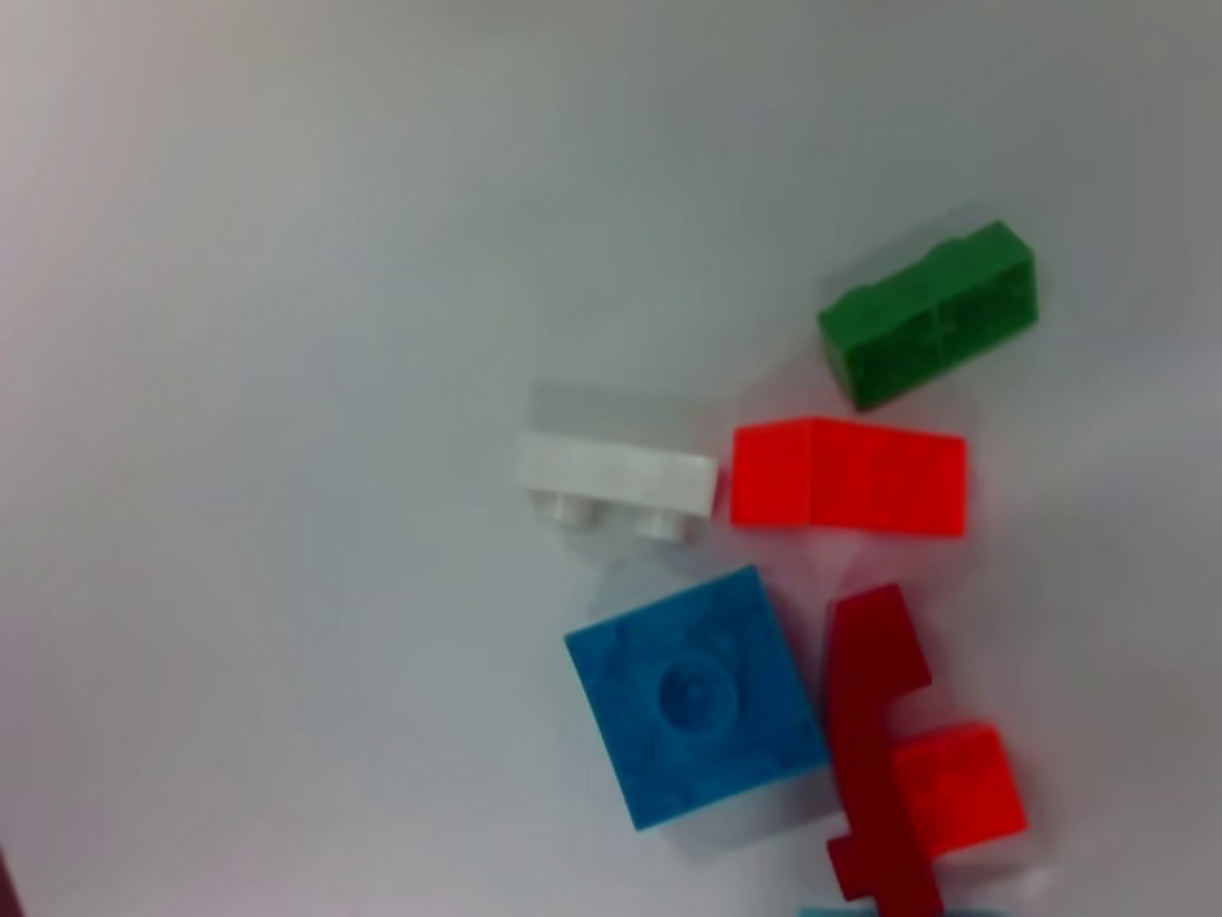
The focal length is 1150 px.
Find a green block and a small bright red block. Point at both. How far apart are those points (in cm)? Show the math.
Green block: pixel (902, 329), depth ~ 17.8 cm
Small bright red block: pixel (812, 469), depth ~ 17.0 cm
Offset across the image ~ 2.6 cm
Depth offset = 17.8 - 17.0 = 0.8 cm
Distance = sqrt(offset across the image**2 + depth offset**2) = sqrt(2.6**2 + 0.8**2) = 2.7 cm
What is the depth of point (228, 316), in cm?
19.9
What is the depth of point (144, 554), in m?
0.197
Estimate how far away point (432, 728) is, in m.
0.191
